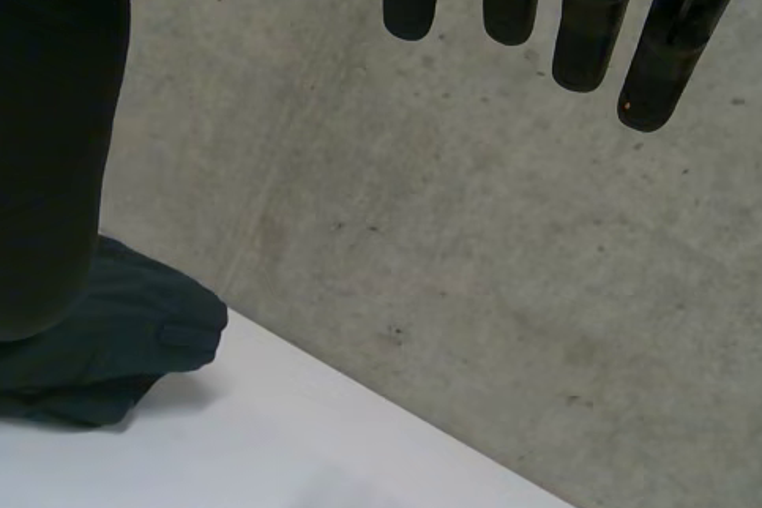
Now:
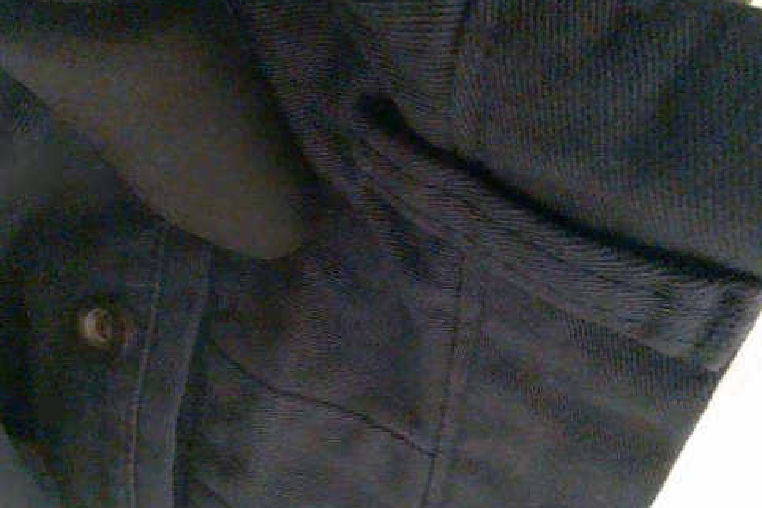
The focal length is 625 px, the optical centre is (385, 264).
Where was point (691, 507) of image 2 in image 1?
[368, 325]
